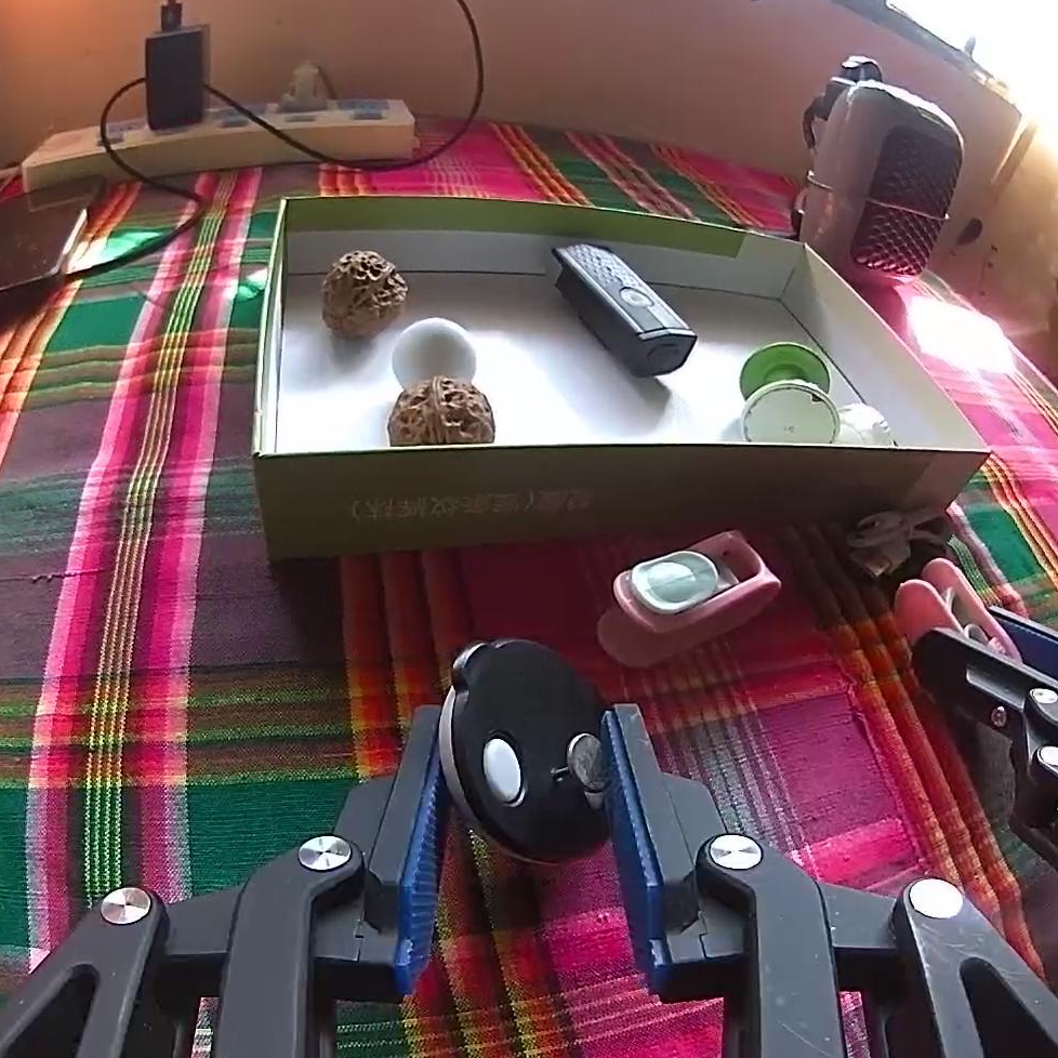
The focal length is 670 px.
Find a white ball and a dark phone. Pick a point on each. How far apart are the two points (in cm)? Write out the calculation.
White ball: at (431, 349), depth ≈ 18.8 cm
Dark phone: at (23, 247), depth ≈ 22.0 cm
Offset across the image ≈ 22.3 cm
Depth offset = 22.0 - 18.8 = 3.2 cm
Straight-line distance = √(offset across the image² + depth offset²) = √(22.3² + 3.2²) = 22.5 cm
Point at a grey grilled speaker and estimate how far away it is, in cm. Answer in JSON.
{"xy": [888, 155], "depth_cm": 28.4}
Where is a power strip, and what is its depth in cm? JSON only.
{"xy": [353, 130], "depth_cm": 33.4}
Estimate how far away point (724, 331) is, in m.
0.269
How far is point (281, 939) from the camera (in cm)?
6.1
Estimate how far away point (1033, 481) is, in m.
0.263
